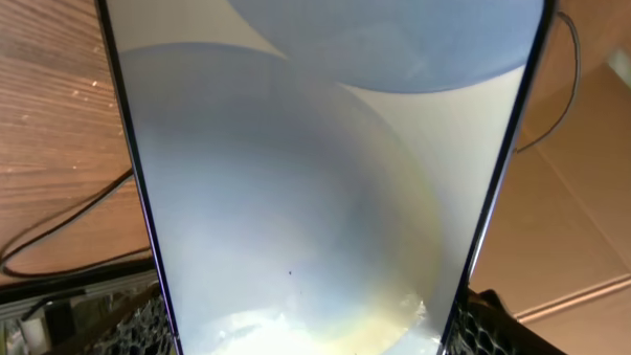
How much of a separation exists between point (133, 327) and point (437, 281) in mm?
70

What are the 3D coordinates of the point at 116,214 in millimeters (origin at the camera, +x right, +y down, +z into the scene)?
(-179, 33, 305)

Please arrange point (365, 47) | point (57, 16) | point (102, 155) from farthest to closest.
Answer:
1. point (102, 155)
2. point (57, 16)
3. point (365, 47)

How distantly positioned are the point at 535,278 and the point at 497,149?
36.65 inches

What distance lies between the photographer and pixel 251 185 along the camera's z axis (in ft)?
0.237

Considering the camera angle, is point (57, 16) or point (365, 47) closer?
point (365, 47)

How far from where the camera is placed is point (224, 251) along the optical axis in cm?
7.9

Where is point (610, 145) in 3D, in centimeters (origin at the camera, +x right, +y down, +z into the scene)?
(66.0, -7.2, 75.0)

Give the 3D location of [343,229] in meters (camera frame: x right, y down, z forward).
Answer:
(0.006, 0.012, 0.077)

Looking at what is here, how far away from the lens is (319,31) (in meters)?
0.060

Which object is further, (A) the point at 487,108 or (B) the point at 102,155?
(B) the point at 102,155

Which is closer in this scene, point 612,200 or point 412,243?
point 412,243

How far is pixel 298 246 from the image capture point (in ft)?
0.256

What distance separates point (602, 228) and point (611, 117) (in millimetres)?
249

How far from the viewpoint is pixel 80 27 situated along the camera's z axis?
0.474ft

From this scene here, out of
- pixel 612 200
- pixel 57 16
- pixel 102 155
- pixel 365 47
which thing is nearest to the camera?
pixel 365 47

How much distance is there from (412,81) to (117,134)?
208 millimetres

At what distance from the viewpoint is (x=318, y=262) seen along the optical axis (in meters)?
0.080

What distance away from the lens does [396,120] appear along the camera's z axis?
2.63 inches

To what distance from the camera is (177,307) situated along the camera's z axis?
85 mm

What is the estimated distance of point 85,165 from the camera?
22.6 cm

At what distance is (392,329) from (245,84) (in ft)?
0.230
